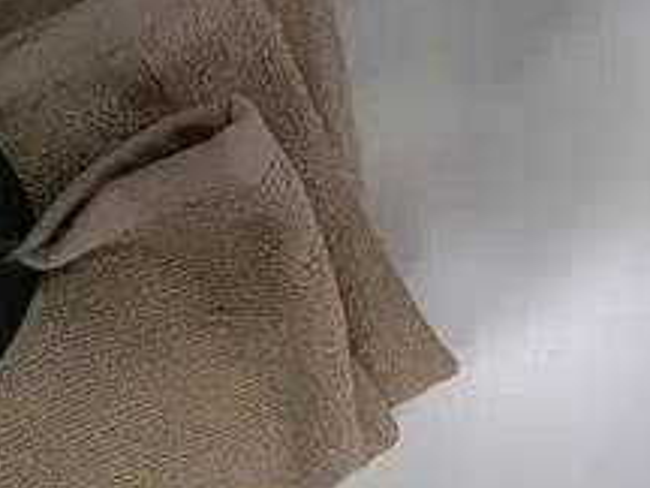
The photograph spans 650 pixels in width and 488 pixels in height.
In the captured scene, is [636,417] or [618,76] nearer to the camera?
[618,76]

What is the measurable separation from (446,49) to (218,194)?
0.353ft

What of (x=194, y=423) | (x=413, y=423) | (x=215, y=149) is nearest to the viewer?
(x=215, y=149)

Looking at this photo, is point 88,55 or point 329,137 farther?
point 329,137

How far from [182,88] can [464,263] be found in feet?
0.43

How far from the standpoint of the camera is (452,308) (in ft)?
0.88

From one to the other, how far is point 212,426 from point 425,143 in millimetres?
130

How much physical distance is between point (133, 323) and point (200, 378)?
0.099 ft

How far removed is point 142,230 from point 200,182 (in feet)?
0.08

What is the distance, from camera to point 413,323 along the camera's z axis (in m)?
0.25

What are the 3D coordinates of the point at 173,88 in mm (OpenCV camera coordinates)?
(-49, -50, 206)

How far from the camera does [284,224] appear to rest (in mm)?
206

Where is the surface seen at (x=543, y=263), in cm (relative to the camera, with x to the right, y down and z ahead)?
(8.9, 0.8, 28.1)

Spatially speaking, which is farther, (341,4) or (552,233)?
(552,233)

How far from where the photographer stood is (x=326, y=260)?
220mm

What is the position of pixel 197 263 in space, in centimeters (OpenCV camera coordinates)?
(-4.2, 0.6, 21.1)

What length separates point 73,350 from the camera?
20.5 cm

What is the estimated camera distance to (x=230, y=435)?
227 millimetres

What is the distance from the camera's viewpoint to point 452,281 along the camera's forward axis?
267 millimetres

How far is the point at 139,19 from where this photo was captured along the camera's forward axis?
0.652ft

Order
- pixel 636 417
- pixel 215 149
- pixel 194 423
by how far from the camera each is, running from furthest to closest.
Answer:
pixel 636 417 → pixel 194 423 → pixel 215 149

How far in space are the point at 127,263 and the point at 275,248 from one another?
4.8cm

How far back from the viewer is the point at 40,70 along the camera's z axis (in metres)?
0.19
